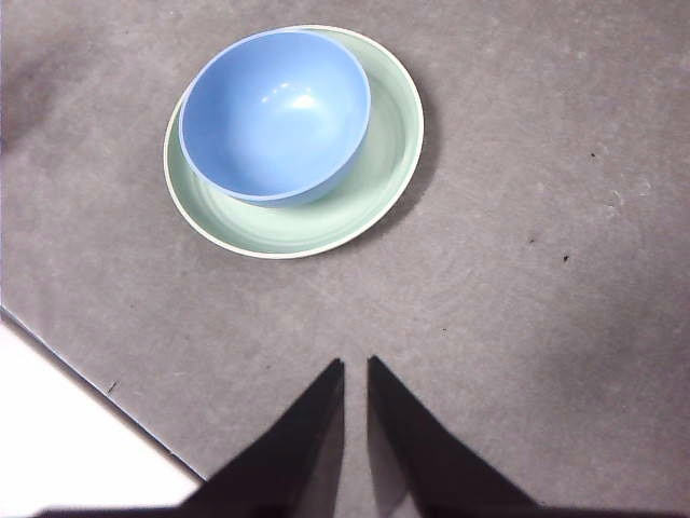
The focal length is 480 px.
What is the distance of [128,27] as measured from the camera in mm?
465

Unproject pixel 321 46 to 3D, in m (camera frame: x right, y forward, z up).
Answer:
(-0.023, 0.354, 0.153)

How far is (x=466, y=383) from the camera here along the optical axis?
1.039 feet

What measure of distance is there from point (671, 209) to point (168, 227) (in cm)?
36.9

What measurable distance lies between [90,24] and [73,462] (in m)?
0.399

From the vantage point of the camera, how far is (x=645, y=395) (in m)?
0.300

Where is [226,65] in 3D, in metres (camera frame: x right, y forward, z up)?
(-0.094, 0.361, 0.142)

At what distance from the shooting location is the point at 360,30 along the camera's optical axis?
0.426m

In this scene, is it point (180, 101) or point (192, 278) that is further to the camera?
point (180, 101)

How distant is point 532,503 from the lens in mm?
68

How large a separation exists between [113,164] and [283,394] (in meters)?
0.247

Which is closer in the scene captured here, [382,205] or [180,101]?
[382,205]

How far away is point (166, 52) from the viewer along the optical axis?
0.448 metres

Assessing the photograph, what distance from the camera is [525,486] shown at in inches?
11.55

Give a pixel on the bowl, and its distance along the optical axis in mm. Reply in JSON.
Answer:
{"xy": [276, 114], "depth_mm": 389}

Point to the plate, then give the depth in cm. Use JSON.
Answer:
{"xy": [389, 151], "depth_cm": 36.7}

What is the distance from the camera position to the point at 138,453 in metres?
0.331

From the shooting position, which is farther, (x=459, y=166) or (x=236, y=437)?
(x=459, y=166)

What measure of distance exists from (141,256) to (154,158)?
0.088m
